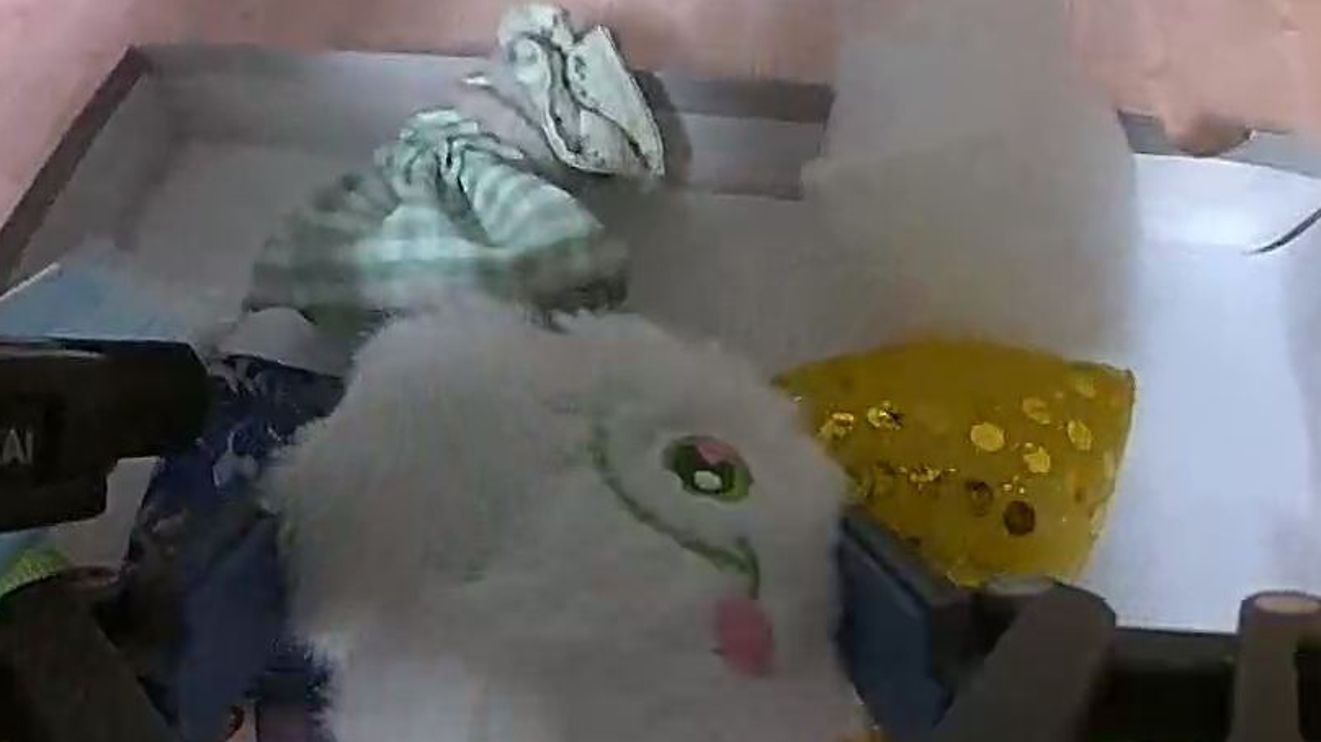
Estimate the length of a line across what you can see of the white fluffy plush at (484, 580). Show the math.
Physical span ≈ 5.8 cm
Opposite edges: (291, 587), (832, 569)
Span in the image = √((832 - 291)² + (587 - 569)²) = 541 px
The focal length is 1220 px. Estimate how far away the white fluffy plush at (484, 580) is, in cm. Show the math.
Distance from the camera = focal length × physical span / span in the image = 1220 × 5.8 / 541 = 13.1 cm
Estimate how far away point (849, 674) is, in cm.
11.9
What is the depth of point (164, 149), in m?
0.309
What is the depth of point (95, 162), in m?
0.286
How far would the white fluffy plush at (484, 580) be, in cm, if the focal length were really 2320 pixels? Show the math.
Distance from the camera = focal length × physical span / span in the image = 2320 × 5.8 / 541 = 24.9 cm
